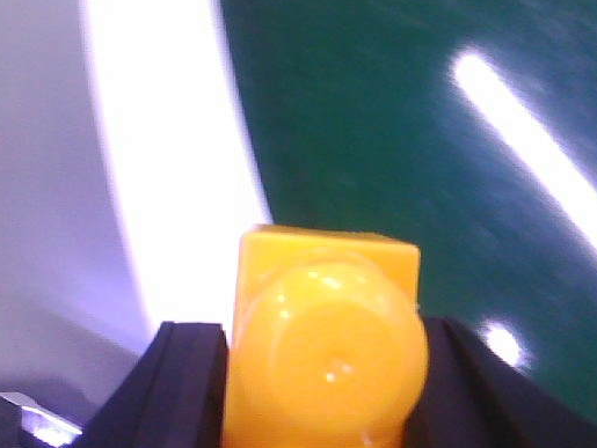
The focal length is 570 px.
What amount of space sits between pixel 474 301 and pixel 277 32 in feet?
0.625

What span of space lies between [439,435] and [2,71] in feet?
4.353

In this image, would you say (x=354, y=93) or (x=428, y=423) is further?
(x=354, y=93)

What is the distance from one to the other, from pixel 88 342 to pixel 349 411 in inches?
44.83

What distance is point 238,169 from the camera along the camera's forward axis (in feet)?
1.193

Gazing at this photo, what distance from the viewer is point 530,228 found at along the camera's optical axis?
30.6cm

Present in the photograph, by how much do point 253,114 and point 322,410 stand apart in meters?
0.248

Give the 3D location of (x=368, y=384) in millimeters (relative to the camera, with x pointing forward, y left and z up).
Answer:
(87, -10, -24)

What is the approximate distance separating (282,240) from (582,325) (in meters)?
0.241

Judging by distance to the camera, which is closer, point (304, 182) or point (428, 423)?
point (428, 423)

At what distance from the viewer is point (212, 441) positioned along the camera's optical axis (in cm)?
9.1

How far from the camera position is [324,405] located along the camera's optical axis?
3.47 inches

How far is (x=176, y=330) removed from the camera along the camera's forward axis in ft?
0.342

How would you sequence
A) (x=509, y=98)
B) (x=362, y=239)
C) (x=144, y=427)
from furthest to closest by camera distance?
(x=509, y=98) > (x=362, y=239) > (x=144, y=427)

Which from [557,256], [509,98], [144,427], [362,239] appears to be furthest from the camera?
[509,98]

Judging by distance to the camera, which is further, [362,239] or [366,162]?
[366,162]

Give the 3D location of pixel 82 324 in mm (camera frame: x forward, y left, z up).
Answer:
(1134, 418, -196)

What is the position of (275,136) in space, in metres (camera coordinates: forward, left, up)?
(0.314, 0.013, 0.048)

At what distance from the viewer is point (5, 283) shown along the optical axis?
1165 millimetres

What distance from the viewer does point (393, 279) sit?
0.102 meters

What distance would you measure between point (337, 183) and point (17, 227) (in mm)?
1030

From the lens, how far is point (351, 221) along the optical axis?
0.302 metres

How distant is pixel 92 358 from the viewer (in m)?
1.124
